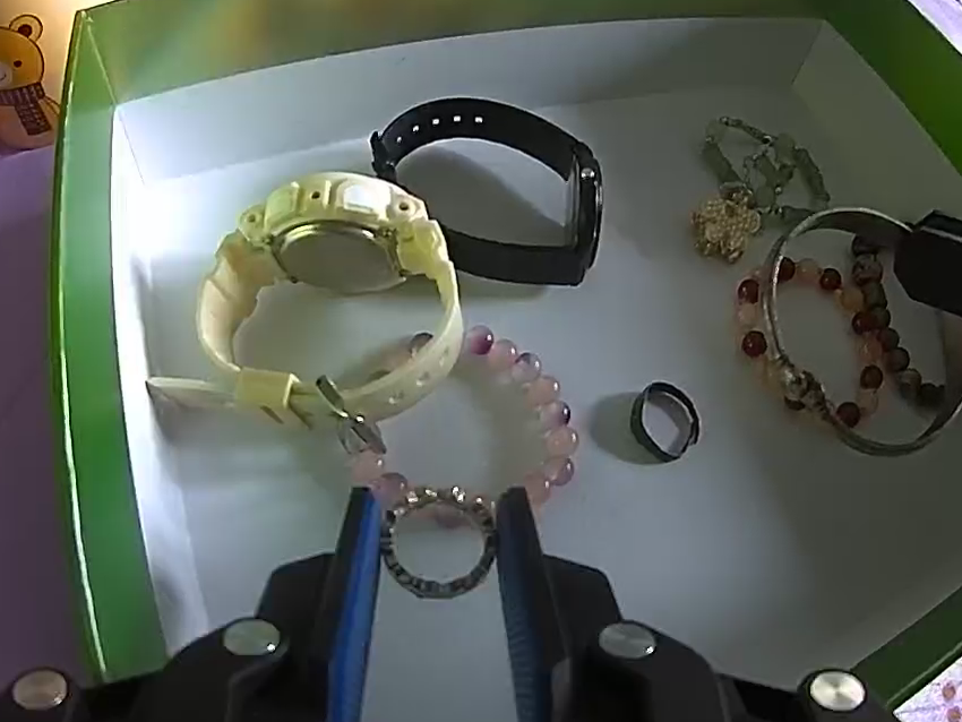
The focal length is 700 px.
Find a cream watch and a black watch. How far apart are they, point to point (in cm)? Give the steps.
Cream watch: at (336, 229), depth ≈ 16.4 cm
Black watch: at (431, 122), depth ≈ 21.3 cm
Difference across the image ≈ 4.7 cm
Depth difference = 21.3 − 16.4 = 4.9 cm
Total distance = √(difference across the image² + depth difference²) = √(4.7² + 4.9²) = 6.8 cm
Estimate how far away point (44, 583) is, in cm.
14.8
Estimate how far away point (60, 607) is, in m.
0.146
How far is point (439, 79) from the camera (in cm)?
21.3
